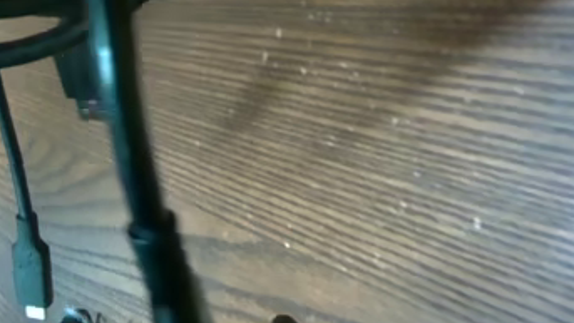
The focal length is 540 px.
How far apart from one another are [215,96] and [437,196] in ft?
0.34

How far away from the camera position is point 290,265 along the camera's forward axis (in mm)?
205

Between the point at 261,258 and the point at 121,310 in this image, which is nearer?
the point at 261,258

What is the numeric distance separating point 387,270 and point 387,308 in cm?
1.2

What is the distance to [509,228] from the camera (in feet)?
0.52

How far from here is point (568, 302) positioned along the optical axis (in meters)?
0.15

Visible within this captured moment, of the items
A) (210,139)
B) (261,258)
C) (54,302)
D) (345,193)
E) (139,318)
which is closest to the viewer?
(345,193)

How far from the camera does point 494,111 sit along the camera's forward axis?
16.2 centimetres

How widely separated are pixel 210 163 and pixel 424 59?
100 mm

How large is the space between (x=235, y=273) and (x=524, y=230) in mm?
109

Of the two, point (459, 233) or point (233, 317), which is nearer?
point (459, 233)

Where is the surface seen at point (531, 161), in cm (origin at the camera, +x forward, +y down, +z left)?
(15.5, 0.0, -6.3)

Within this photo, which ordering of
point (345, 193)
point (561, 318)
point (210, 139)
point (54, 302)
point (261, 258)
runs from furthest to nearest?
point (54, 302) → point (210, 139) → point (261, 258) → point (345, 193) → point (561, 318)

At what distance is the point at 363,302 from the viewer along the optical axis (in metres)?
0.18

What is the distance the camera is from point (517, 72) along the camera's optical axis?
15.8 centimetres

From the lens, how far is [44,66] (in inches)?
13.28

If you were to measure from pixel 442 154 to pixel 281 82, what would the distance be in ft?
0.22

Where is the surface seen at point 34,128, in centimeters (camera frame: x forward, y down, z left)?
(34.3, -2.2, 16.9)

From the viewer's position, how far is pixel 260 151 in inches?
8.47

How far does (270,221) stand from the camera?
0.692ft

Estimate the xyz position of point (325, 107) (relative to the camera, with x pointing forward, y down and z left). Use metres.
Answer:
(0.197, -0.019, -0.013)

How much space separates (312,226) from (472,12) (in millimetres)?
86

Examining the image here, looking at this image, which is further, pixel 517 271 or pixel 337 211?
pixel 337 211
